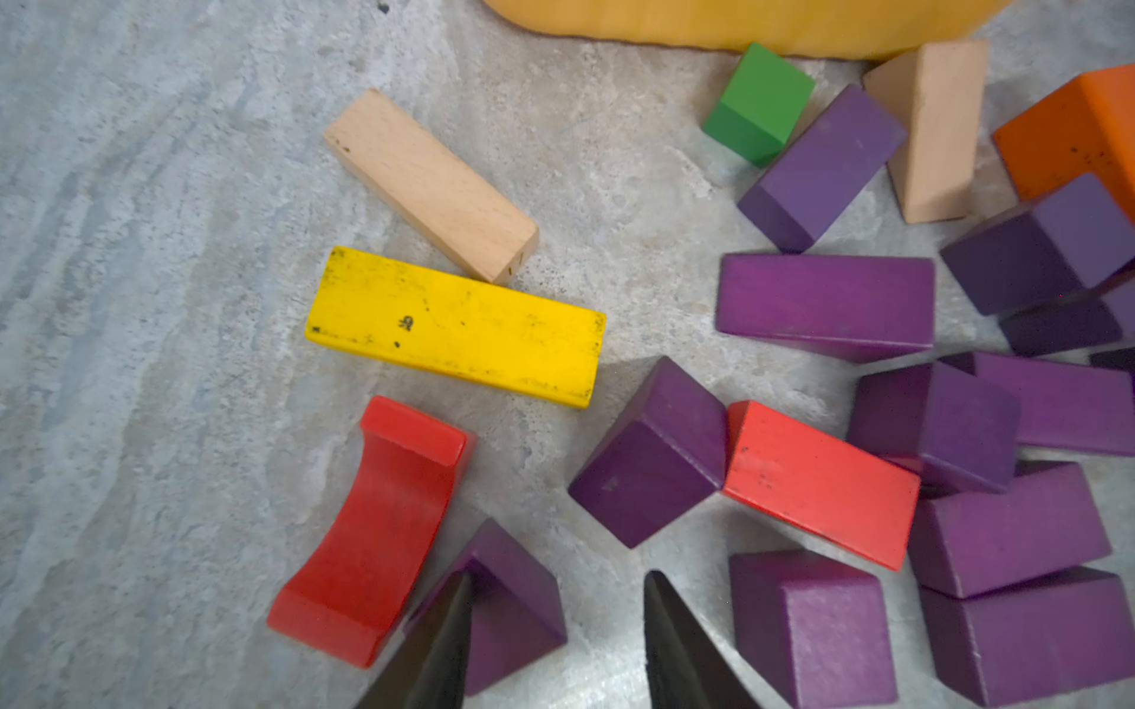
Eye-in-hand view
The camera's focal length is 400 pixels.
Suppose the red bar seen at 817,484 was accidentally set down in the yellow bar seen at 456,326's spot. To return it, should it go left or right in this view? Right.
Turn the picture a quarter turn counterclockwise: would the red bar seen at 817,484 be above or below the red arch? Above.
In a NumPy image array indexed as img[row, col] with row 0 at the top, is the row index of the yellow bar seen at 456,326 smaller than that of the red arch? Yes.
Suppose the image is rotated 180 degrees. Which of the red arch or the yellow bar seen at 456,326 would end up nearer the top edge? The red arch.
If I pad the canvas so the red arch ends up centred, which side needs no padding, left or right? Right.
